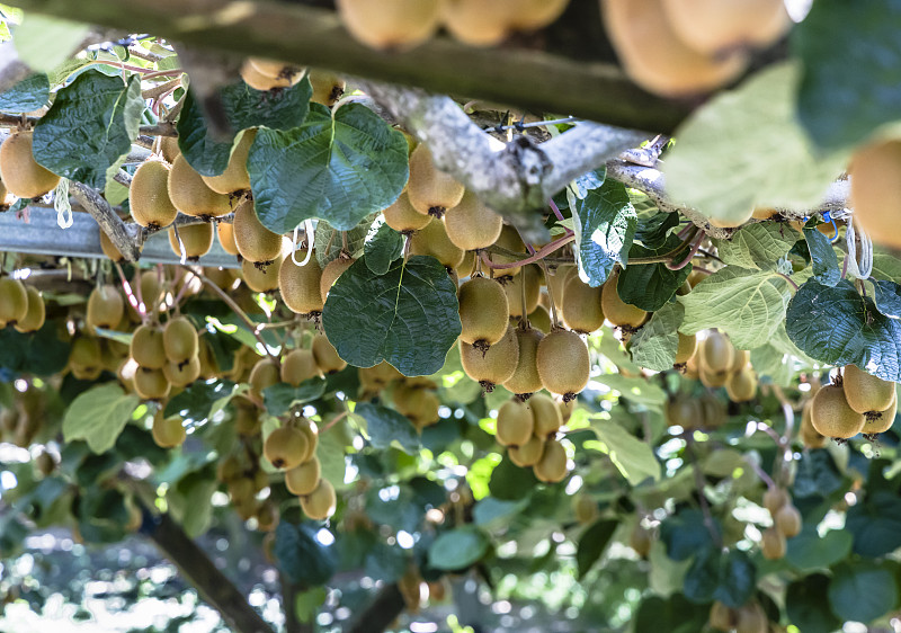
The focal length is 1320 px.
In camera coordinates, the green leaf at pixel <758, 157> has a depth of 35 inches.
